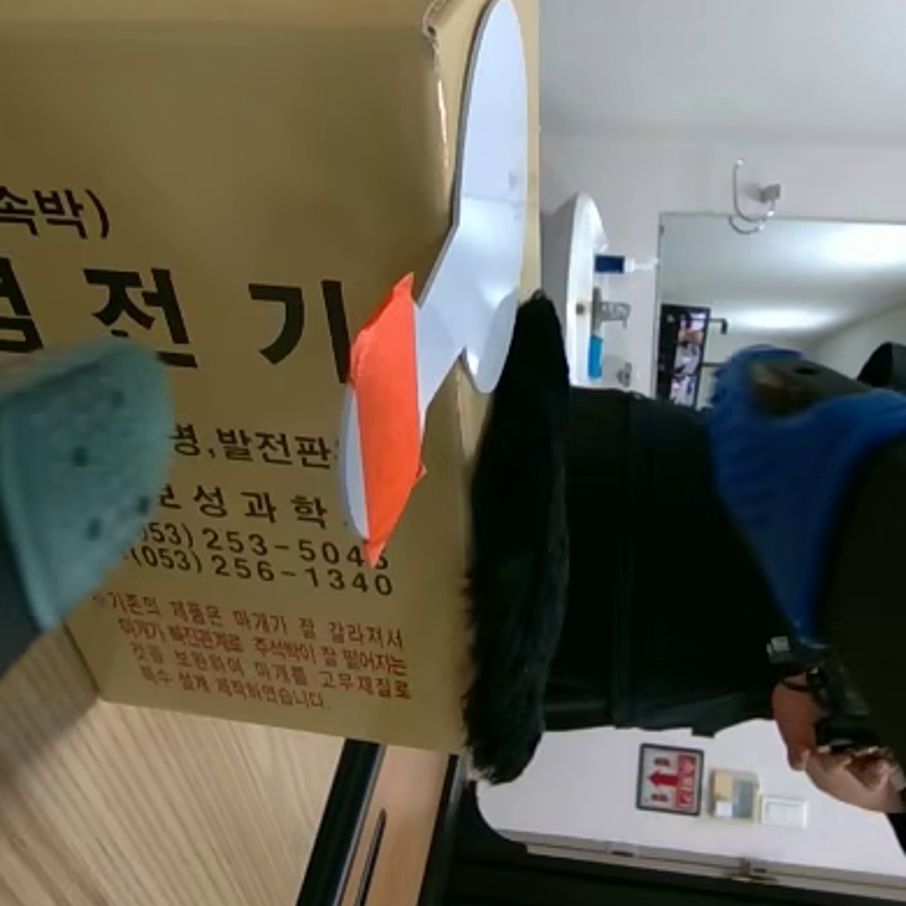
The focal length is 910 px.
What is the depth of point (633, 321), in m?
2.453
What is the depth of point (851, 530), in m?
0.095
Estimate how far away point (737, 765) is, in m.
2.333
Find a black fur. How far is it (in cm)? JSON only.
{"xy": [521, 547], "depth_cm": 17.1}
